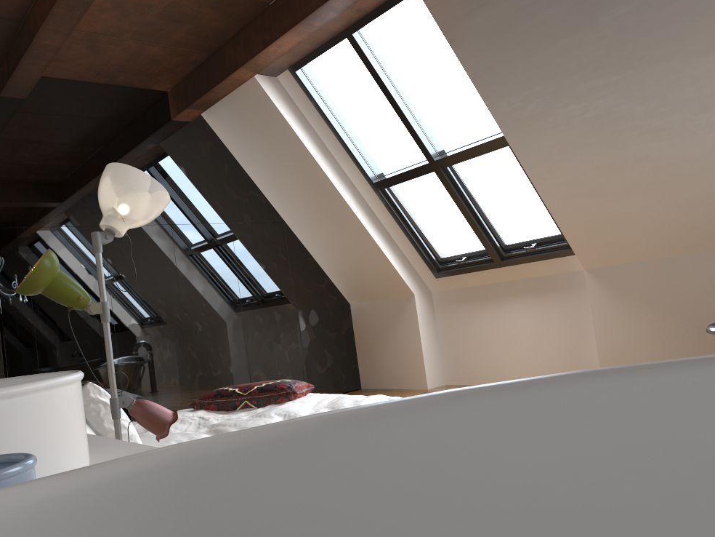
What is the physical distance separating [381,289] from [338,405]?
3.44m

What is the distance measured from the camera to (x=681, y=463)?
0.68ft

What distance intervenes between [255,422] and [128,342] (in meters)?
2.97

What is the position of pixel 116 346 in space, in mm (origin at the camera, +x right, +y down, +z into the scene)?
(-2187, 709, 5849)

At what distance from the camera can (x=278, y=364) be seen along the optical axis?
272 inches

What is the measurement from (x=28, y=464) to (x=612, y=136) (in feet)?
15.0

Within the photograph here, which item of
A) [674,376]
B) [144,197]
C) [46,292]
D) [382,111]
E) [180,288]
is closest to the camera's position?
[674,376]

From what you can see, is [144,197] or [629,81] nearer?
[144,197]

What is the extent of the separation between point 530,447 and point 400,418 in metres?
0.04

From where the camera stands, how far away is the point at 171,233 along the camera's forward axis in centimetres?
633

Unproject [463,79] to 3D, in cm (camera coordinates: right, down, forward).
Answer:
(83, -147, 502)

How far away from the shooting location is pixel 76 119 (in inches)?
232

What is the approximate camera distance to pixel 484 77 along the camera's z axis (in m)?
4.59

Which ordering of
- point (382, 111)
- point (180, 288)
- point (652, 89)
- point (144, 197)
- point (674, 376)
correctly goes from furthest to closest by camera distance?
1. point (180, 288)
2. point (382, 111)
3. point (652, 89)
4. point (144, 197)
5. point (674, 376)

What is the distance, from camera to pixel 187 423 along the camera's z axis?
3.89 meters

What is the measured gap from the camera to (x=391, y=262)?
6651mm

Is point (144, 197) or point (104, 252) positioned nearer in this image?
point (144, 197)

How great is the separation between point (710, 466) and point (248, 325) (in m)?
6.67

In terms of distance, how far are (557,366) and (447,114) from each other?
2.46 metres

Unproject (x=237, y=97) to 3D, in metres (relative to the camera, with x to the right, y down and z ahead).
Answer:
(-1.16, -1.65, 6.21)

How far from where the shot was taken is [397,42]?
16.8 feet

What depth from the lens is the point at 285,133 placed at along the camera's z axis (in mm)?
6181

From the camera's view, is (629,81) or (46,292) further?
(629,81)
